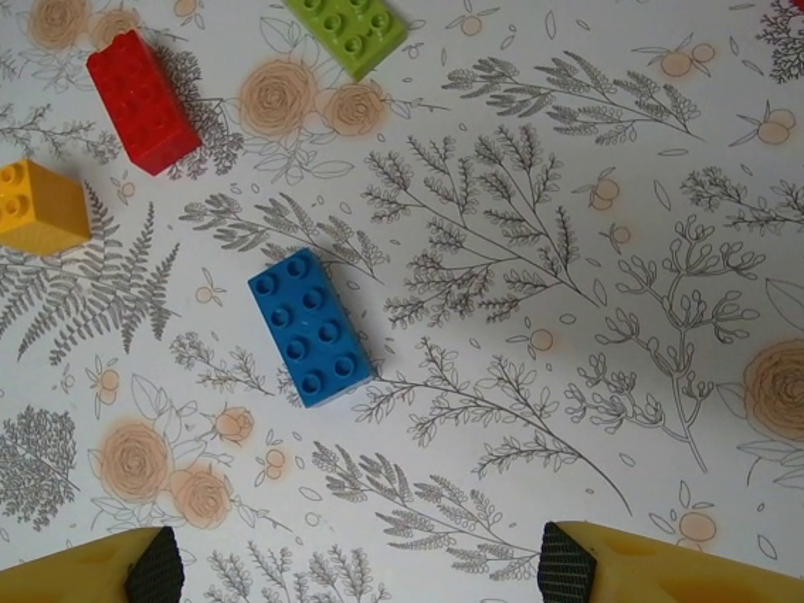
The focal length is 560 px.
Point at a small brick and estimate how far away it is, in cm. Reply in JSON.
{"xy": [31, 206], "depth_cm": 25.6}
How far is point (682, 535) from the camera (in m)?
0.217
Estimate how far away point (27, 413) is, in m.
0.292
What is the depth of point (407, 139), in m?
0.257
